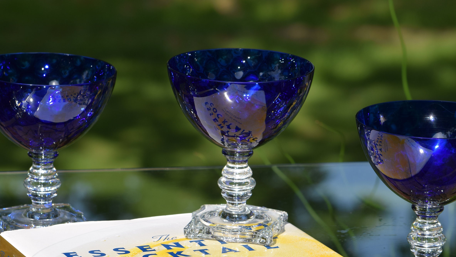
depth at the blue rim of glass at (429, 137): 59 cm.
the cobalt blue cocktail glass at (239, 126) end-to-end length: 12 cm.
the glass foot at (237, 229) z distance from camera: 64 cm.
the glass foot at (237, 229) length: 6 cm.
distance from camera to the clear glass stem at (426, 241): 61 cm.
